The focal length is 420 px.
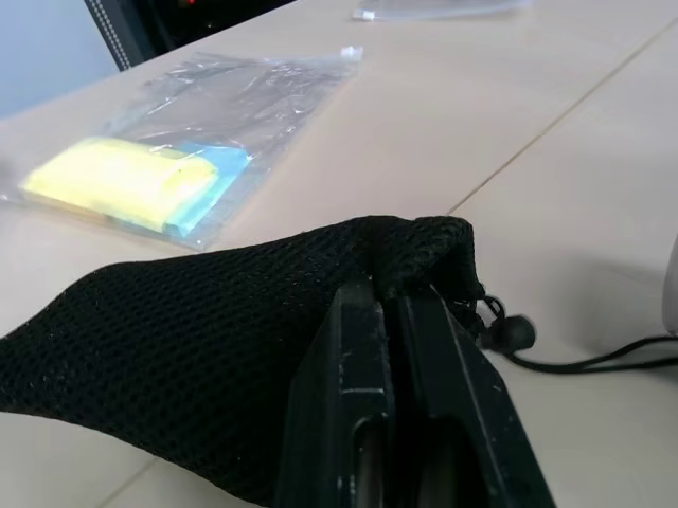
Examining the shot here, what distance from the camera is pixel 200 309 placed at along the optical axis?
0.11 metres

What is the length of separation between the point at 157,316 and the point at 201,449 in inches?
1.44

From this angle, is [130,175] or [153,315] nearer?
[153,315]

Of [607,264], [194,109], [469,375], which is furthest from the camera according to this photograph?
[194,109]

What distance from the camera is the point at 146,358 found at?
0.10 m

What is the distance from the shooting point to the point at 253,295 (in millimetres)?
105

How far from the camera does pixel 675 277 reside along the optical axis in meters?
0.17

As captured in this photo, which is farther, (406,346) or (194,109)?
(194,109)

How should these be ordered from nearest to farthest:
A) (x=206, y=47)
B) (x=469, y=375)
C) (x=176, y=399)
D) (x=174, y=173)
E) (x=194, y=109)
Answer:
(x=469, y=375)
(x=176, y=399)
(x=174, y=173)
(x=194, y=109)
(x=206, y=47)

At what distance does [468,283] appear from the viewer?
11.7cm

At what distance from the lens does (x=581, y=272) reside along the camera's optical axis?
175 mm

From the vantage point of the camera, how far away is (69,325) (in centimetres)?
11.9

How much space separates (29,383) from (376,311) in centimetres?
10.5

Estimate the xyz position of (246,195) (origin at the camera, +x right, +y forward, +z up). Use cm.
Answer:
(-5.6, 25.2, 3.7)

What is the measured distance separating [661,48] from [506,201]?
8.78 inches

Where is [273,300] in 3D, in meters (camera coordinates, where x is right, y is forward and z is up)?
(-0.016, 0.102, -0.011)

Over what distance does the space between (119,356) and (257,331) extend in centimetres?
3.9

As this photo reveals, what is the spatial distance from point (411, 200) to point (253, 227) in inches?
3.44

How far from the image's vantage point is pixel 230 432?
9.0cm

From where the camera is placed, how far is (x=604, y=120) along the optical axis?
0.26m

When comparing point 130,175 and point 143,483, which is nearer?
point 143,483

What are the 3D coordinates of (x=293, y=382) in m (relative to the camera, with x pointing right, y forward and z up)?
(-0.007, 0.064, -0.019)

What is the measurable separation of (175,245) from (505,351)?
0.573 ft
